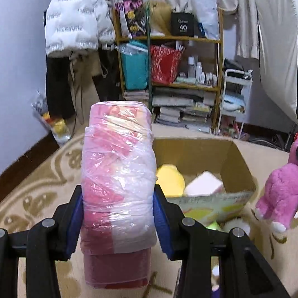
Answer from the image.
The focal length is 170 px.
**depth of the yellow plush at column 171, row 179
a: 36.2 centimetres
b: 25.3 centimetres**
a

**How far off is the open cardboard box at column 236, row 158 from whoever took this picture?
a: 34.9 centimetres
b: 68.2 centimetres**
a

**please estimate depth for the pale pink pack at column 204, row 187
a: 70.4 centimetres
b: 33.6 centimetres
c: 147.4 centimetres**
b

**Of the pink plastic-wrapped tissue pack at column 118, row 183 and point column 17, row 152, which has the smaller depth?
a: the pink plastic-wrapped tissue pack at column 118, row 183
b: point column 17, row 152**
a

